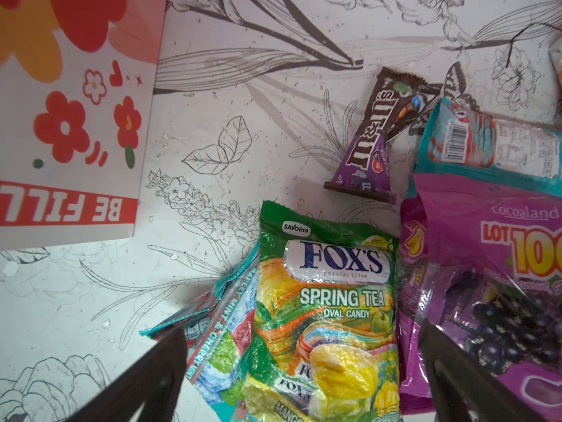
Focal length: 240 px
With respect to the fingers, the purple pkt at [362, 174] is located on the right.
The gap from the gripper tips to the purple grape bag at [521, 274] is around six inches.
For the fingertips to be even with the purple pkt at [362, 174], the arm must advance five inches.
